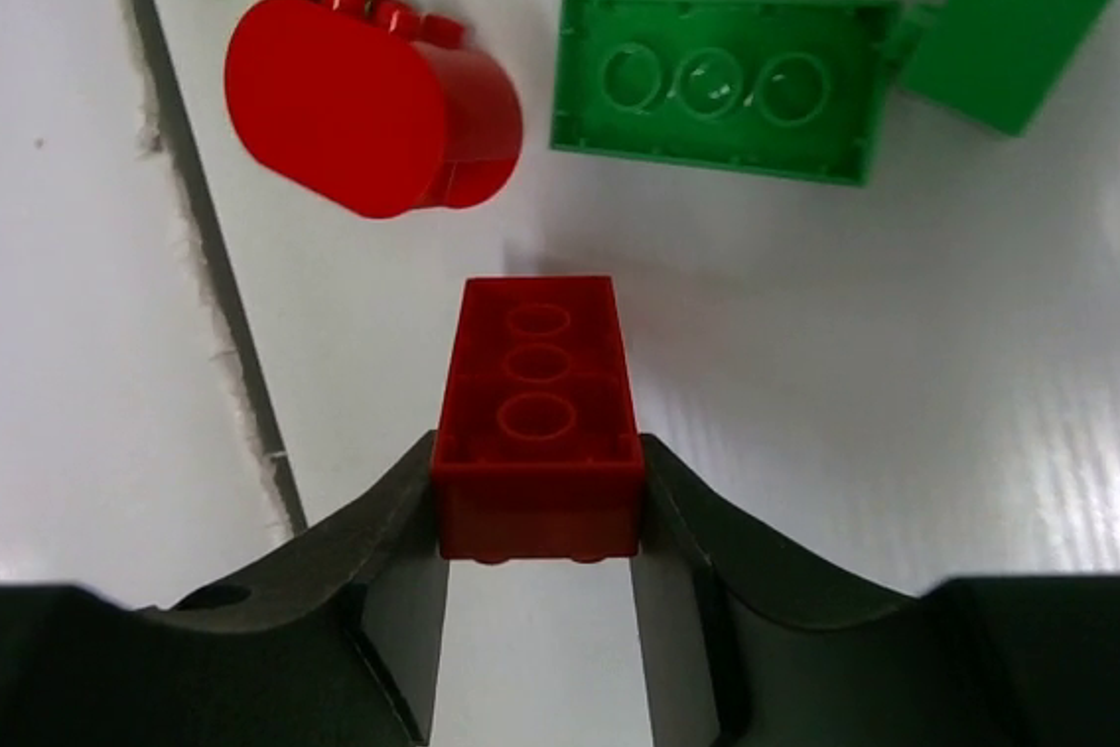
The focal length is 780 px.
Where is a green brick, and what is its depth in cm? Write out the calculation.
Position in the image: (764, 85)
Edges: (559, 65), (883, 93)
Apparent size = √((883 - 559)² + (93 - 65)²) = 325 px
Real size ≈ 6.3 cm
Depth = focal length · real size / apparent size = 780 · 6.3 / 325 = 15.1 cm
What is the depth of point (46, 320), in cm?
27.4
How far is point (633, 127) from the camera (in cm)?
15.7
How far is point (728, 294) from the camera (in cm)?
16.5
